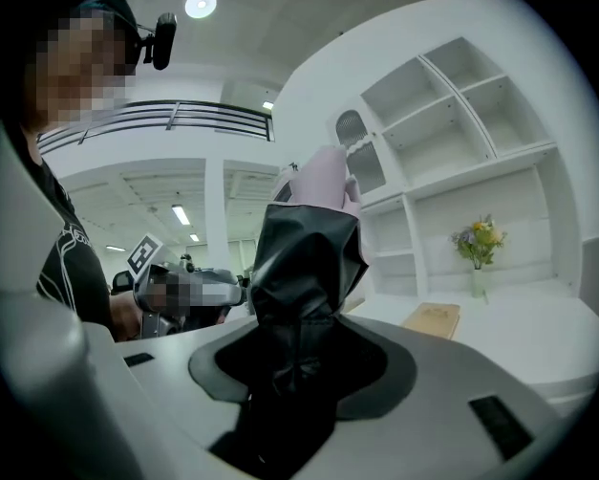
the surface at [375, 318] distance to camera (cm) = 54.5
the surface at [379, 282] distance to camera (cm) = 83.8
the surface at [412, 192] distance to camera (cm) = 54.9
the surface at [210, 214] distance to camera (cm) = 141.9
